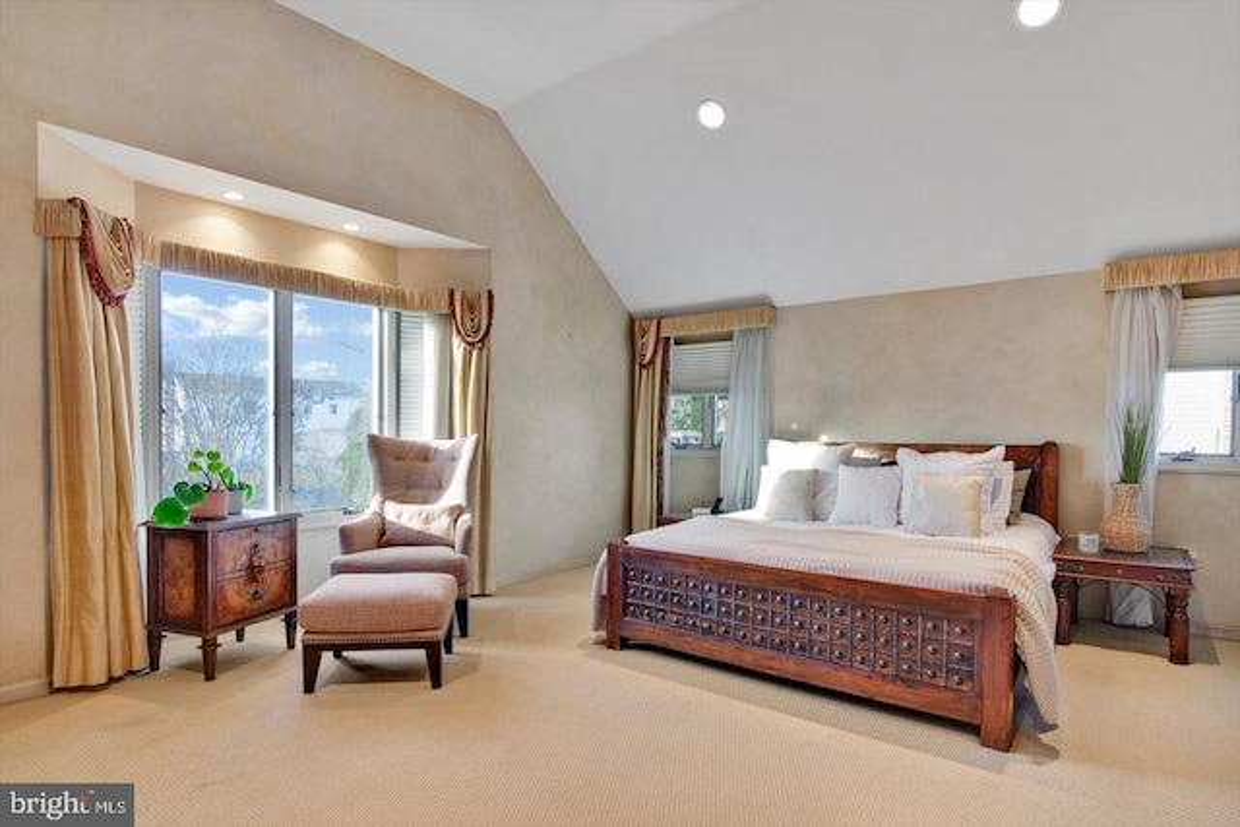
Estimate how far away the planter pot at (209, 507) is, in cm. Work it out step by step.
Opposite edges: (190, 508), (228, 508)
Actual span ≈ 19.0 cm
Span in the image = 228 - 190 = 38 px
Focal length ≈ 640 px
Depth = focal length · actual span / span in the image = 640 · 19.0 / 38 = 320.0 cm
